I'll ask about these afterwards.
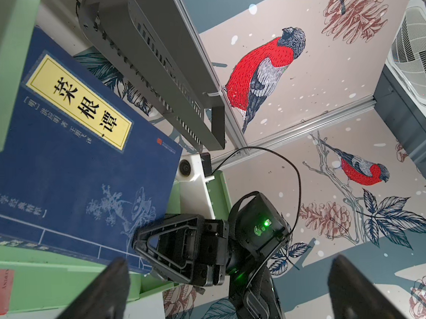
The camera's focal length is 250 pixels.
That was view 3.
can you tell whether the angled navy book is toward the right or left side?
left

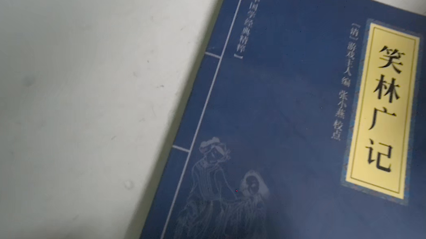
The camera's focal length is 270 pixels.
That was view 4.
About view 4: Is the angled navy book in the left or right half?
right

